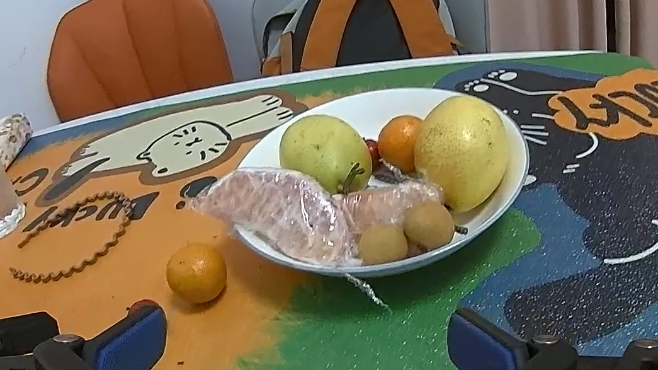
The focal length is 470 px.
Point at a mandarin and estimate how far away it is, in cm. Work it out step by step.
Pixel: (196, 272)
Opposite edges: (187, 244), (207, 304)
Size in the image = √((207 − 187)² + (304 − 244)²) = 63 px
Real size ≈ 4.0 cm
Depth = focal length × real size ÷ size in the image = 470 × 4.0 ÷ 63 = 29.8 cm
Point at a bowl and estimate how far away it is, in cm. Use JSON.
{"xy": [511, 186], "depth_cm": 25.8}
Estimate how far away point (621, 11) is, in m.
1.22
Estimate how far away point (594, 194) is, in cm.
28.0
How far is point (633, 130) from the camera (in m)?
0.32
